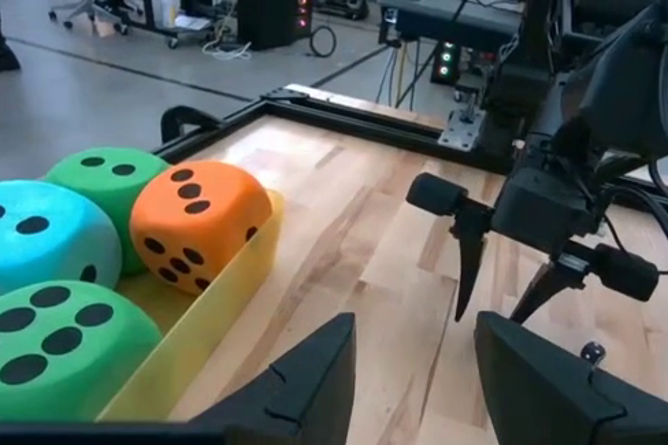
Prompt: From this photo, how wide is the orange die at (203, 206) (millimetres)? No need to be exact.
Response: 102 millimetres

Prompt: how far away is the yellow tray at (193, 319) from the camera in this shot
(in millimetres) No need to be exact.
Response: 272 millimetres

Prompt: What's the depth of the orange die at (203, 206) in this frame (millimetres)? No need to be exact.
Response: 315 millimetres

